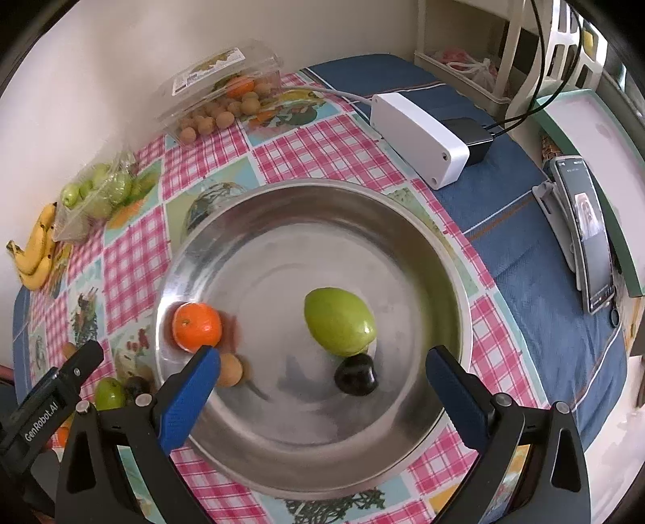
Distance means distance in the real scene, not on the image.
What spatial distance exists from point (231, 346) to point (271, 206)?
117mm

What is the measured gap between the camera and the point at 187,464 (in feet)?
0.494

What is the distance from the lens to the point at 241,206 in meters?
0.187

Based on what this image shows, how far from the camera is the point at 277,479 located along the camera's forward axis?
0.122 m

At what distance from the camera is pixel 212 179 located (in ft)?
0.793

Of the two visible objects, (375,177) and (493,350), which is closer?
(493,350)

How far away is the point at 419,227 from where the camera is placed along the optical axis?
0.520 feet

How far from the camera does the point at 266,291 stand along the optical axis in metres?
0.194

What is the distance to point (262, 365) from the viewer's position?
0.175 m

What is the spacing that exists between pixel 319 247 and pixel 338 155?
10.6 cm

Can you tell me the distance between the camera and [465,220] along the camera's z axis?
0.192 meters

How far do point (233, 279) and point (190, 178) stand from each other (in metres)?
0.153

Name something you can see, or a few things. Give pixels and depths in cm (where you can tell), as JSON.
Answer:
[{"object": "steel bowl", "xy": [403, 226], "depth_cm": 16.7}, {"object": "white box", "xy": [419, 139], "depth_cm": 18.4}, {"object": "green fruit", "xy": [340, 321], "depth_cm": 14.6}, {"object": "phone", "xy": [589, 234]}, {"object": "dark plum", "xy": [356, 379], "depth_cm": 14.4}, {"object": "small brown fruit", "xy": [229, 375], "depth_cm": 15.8}]

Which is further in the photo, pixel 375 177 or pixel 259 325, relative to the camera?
pixel 375 177

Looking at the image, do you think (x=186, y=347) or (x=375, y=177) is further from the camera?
(x=375, y=177)

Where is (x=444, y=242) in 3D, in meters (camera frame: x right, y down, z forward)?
(0.103, -0.029, 0.187)

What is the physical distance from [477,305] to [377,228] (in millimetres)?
101

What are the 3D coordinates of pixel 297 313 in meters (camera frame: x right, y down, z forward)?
(-0.018, 0.027, 0.185)
